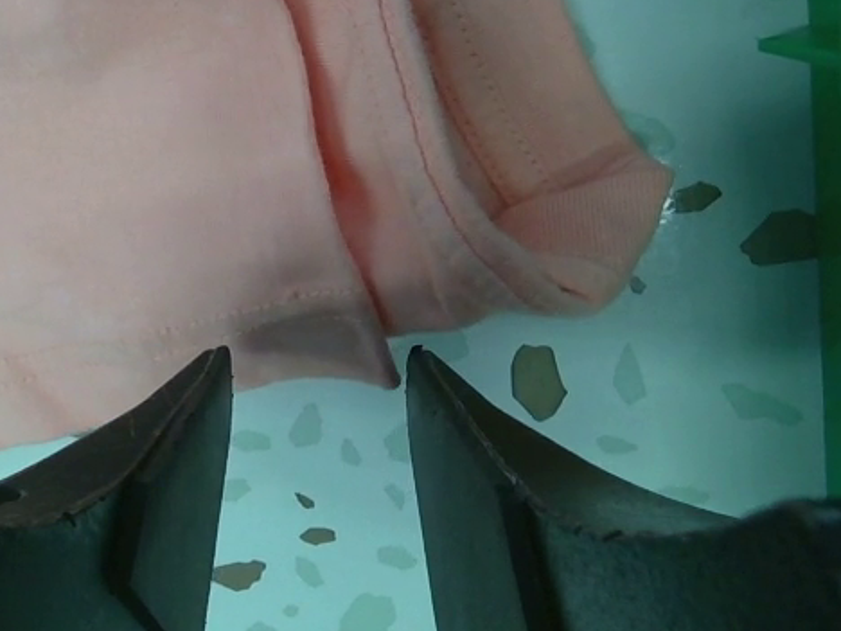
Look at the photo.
**Quick check: is the pink cloth located at (99, 110) to the left of the end effector? Yes or no?**
Yes

**Determine whether a 0.7 inches forward translation of the gripper moves the fingertips beyond the point level with the pink cloth located at (99, 110). Yes or no?**
No

